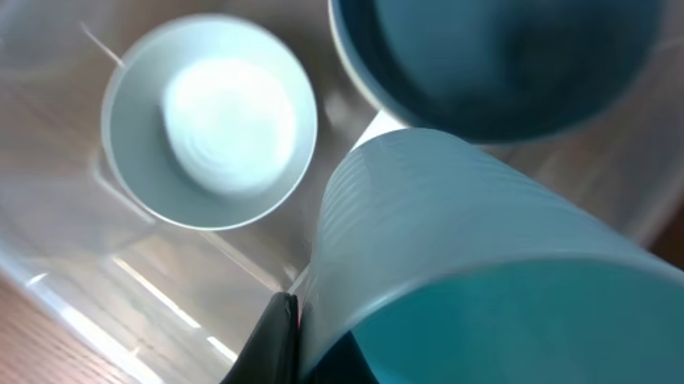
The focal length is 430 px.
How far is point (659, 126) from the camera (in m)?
0.309
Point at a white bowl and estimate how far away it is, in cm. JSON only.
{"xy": [211, 113], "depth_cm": 28.5}
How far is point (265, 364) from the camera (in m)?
0.067
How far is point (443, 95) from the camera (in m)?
0.281
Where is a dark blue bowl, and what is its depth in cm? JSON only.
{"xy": [496, 28], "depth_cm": 28.1}
